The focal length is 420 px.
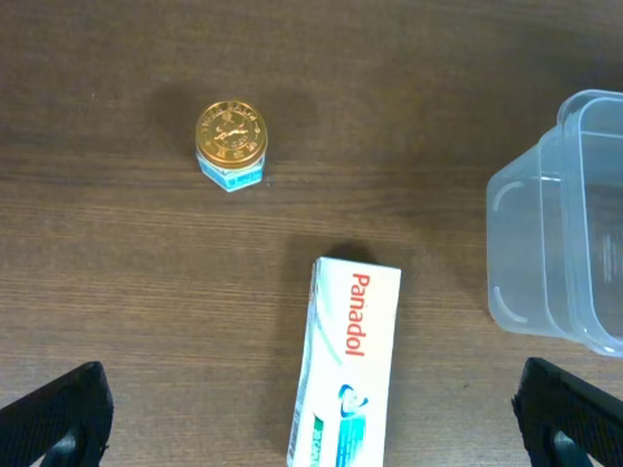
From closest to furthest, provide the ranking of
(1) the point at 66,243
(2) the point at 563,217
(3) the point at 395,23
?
(2) the point at 563,217
(1) the point at 66,243
(3) the point at 395,23

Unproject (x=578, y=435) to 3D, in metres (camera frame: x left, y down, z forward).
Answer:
(-0.048, 0.036, 0.073)

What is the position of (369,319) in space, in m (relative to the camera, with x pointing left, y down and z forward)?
(-0.033, 0.050, 0.244)

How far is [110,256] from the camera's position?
263 millimetres

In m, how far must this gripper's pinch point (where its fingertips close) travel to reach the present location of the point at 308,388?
0.151

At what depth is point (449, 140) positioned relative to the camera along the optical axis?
31.0cm

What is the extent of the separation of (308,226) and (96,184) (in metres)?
0.139

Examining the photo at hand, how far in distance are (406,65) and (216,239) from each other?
0.193 meters

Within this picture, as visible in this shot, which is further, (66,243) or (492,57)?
(492,57)

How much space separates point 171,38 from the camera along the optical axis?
300 millimetres

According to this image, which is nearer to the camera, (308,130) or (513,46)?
(308,130)

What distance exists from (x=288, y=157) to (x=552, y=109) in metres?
0.213

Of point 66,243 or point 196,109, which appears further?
point 196,109

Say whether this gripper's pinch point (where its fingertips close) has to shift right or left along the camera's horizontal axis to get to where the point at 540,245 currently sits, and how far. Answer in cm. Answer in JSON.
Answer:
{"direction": "right", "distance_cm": 12.1}

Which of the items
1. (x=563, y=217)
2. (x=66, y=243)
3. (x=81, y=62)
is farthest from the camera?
(x=81, y=62)

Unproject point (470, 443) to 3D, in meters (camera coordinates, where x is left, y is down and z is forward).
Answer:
(-0.102, 0.134, 0.266)

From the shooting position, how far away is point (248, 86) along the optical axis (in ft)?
0.982

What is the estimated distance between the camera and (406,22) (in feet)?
1.073

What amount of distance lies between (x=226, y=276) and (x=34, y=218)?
0.124m

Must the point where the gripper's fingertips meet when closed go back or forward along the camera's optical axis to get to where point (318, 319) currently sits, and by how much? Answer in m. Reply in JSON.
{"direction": "forward", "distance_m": 0.149}

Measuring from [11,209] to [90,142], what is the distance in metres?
0.063

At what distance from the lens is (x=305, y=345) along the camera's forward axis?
249 millimetres

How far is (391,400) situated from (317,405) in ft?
0.194

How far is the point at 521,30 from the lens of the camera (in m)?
0.339

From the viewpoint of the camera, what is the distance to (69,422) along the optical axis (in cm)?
8.0

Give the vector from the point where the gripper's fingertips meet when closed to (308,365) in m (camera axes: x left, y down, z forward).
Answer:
(0.003, 0.042, 0.148)

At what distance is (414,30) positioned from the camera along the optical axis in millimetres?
327
